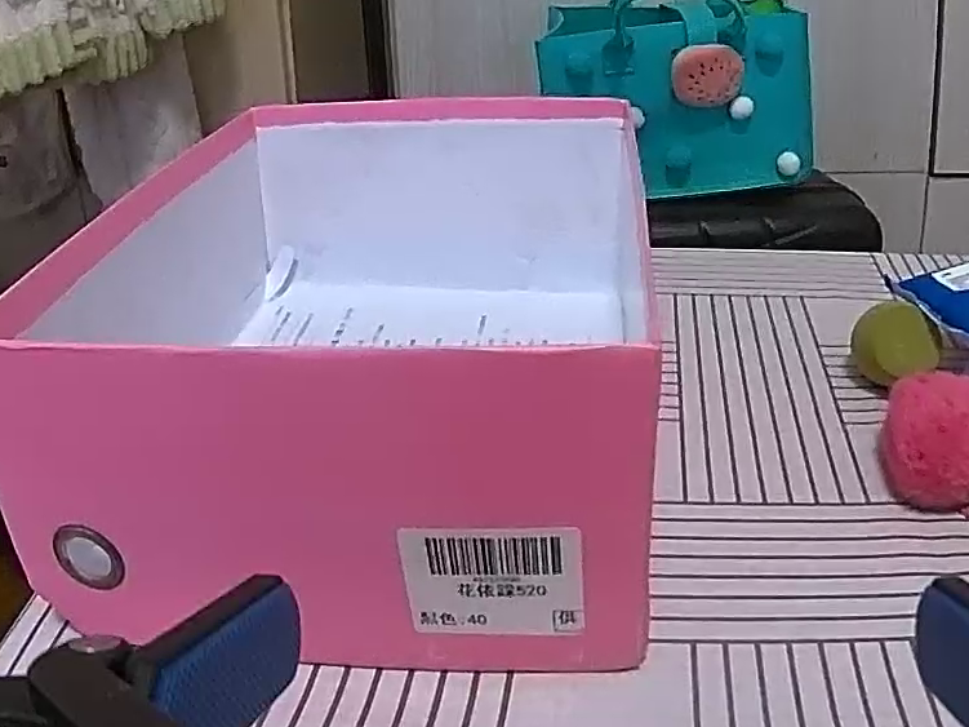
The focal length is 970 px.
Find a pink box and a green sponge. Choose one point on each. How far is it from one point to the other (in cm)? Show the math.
Pink box: at (314, 364), depth ≈ 22.7 cm
Green sponge: at (894, 341), depth ≈ 41.8 cm
Difference across the image ≈ 20.1 cm
Depth difference = 41.8 - 22.7 = 19.1 cm
Total distance = √(difference across the image² + depth difference²) = √(20.1² + 19.1²) = 27.7 cm
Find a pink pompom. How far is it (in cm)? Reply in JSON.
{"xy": [945, 422], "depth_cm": 34.7}
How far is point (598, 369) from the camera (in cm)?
23.0
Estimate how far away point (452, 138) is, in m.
0.486
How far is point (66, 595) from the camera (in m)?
0.275
